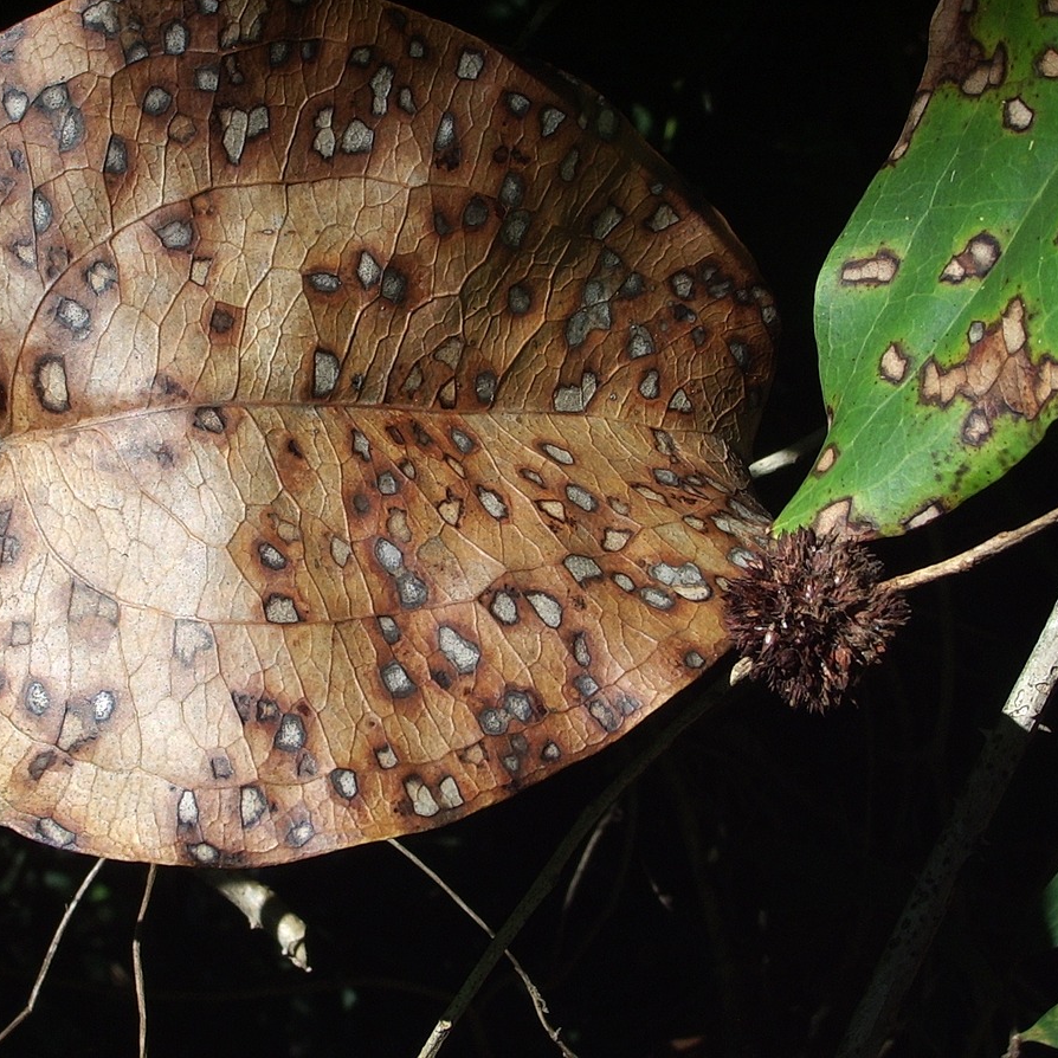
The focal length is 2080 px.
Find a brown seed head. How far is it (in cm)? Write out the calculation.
Location: (812, 618)
Opposite edges: (765, 684), (863, 547)
Size in pixels = √((863 − 765)² + (684 − 547)²) = 168 px
True size ≈ 1.5 cm
Depth = focal length × true size / size in pixels = 2080 × 1.5 / 168 = 18.6 cm
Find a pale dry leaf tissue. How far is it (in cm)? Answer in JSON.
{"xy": [292, 420], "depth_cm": 20.0}
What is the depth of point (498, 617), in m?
0.196
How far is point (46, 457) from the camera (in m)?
0.198
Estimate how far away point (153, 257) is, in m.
0.195
